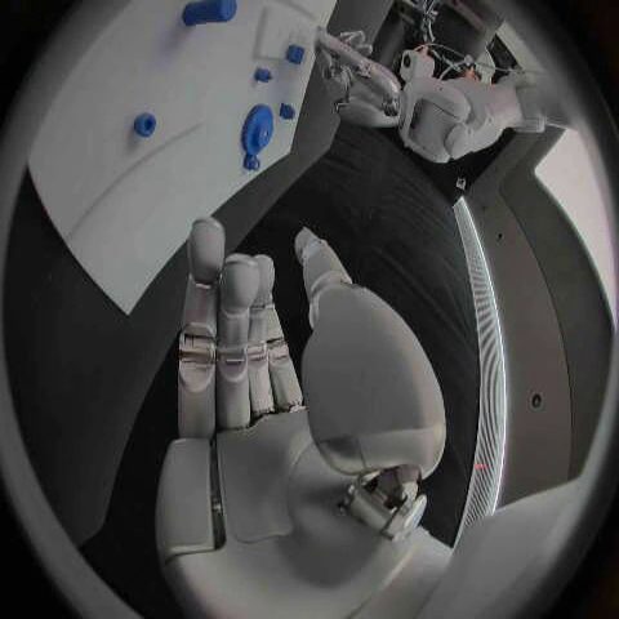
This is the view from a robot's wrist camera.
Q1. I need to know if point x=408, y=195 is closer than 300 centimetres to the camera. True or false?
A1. true

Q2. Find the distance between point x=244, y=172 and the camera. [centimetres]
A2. 23.1

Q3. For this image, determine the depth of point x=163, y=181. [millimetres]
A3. 112

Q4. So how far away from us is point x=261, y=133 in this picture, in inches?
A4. 7.1

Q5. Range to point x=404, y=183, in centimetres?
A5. 157.4

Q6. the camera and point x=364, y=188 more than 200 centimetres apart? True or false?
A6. false

